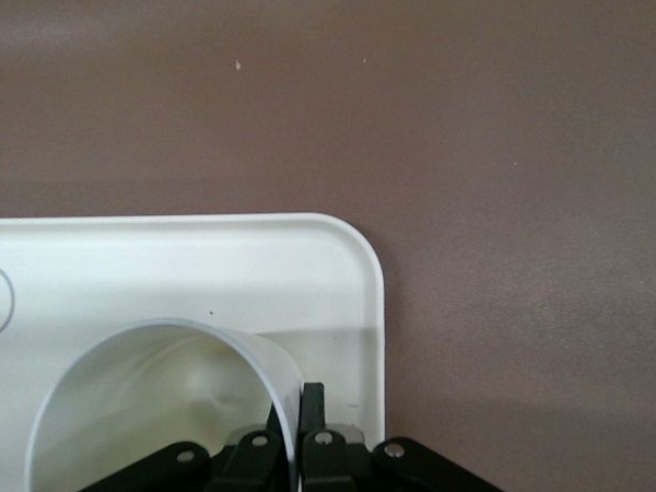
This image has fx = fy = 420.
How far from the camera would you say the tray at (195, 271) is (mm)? That's 202 mm.
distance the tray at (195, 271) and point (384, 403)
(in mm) I'd say 106 mm.
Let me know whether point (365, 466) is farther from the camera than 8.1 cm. Yes
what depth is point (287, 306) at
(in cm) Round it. Maybe 19 cm.
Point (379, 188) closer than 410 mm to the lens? Yes
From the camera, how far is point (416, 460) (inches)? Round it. Roughly 4 in.
